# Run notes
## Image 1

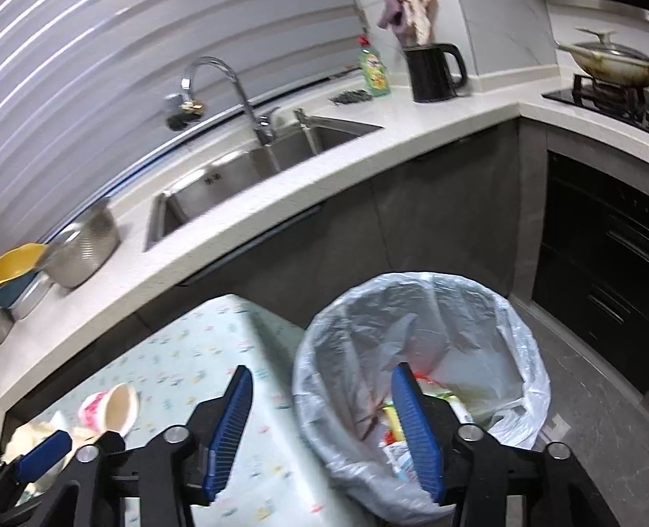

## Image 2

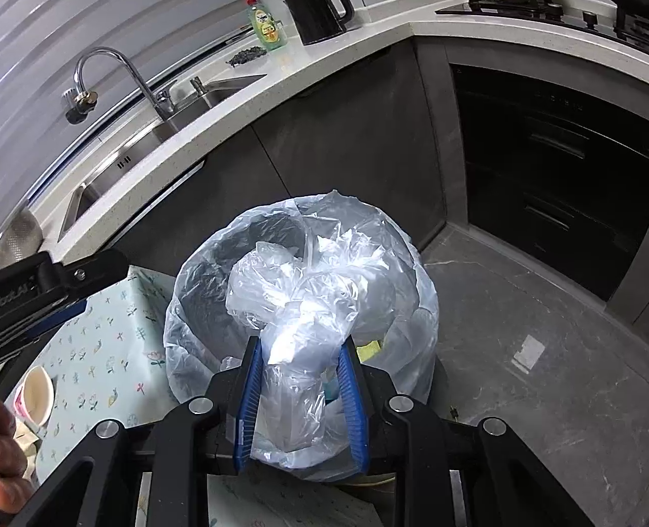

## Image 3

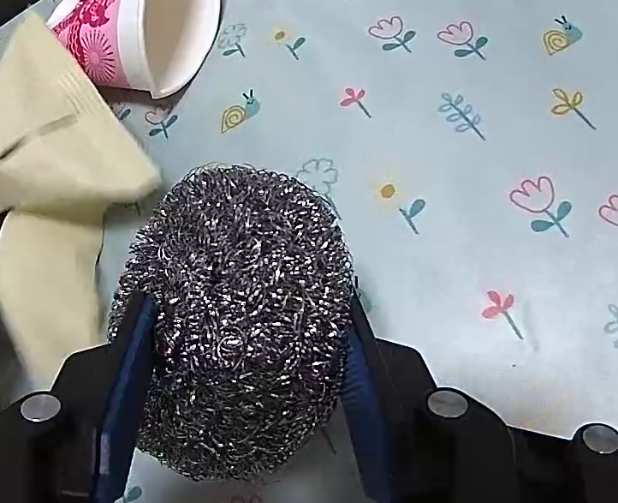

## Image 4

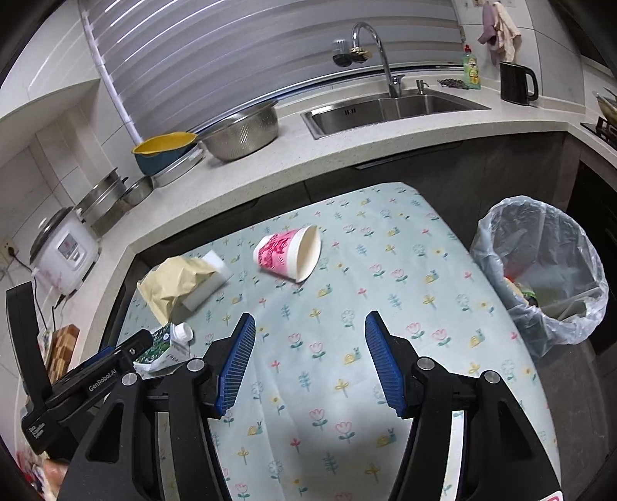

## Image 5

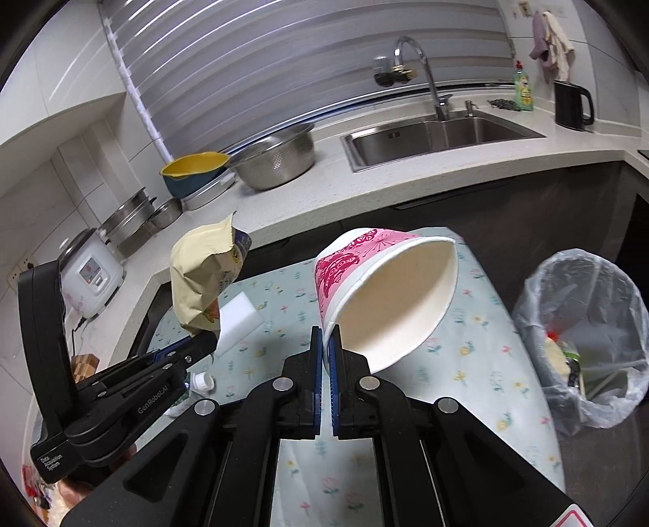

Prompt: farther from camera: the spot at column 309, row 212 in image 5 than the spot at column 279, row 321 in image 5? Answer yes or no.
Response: Yes

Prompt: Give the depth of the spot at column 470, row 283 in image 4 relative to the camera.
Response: 24.0 cm

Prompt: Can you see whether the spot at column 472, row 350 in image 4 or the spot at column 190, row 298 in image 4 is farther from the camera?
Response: The spot at column 190, row 298 in image 4

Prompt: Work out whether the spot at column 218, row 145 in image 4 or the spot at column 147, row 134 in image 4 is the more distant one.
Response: The spot at column 147, row 134 in image 4

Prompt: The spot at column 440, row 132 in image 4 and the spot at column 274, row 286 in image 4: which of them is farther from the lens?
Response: The spot at column 440, row 132 in image 4

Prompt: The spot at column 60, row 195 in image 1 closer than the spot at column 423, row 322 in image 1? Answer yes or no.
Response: No

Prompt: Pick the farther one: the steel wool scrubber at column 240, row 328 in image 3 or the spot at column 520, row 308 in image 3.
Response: The spot at column 520, row 308 in image 3

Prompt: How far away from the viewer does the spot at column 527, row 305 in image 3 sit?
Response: 15.0 cm

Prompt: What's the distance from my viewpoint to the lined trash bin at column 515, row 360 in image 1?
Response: 26.7 cm

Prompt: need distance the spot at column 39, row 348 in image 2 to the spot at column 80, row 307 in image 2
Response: 48.6 cm

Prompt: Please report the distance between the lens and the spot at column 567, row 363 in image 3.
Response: 13.9 cm

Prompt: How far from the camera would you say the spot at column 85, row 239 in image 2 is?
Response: 41.9 cm

